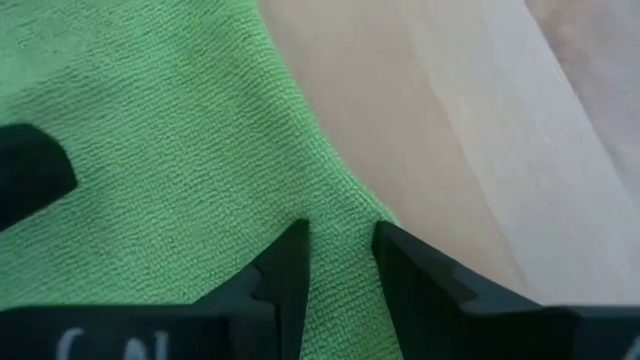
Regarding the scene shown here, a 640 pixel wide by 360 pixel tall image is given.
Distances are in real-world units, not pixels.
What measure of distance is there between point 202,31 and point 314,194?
2.75 inches

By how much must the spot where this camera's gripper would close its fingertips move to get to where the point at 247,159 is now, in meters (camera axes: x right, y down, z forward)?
(-0.035, -0.026, 0.000)

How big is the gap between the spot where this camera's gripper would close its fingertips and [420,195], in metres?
0.028

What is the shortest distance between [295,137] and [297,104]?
1.1 cm

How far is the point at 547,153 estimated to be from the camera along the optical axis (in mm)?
115

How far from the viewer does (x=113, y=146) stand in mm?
109

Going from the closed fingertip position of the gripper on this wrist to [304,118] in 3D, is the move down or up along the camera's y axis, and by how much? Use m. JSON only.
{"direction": "up", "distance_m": 0.039}

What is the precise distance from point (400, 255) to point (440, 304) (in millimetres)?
21

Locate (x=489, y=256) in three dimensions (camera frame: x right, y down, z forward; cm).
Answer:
(5.8, 2.6, 11.1)

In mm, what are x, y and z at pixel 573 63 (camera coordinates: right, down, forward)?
(93, -43, 118)

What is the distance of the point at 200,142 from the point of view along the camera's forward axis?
4.33 inches

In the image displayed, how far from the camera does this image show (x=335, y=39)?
11.8 centimetres

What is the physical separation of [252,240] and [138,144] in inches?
1.99

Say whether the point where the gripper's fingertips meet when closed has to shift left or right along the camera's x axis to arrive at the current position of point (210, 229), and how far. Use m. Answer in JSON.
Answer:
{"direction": "left", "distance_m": 0.046}

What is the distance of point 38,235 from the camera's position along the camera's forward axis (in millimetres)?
105

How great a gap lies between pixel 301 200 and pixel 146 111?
0.061m

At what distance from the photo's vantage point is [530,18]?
0.392ft

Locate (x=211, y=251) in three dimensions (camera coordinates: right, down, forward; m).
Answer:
(-0.035, 0.023, 0.106)

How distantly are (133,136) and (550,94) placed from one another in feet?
0.486

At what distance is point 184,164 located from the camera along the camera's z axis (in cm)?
10.9

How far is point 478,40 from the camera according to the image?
0.389ft

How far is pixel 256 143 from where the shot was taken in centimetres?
10.9
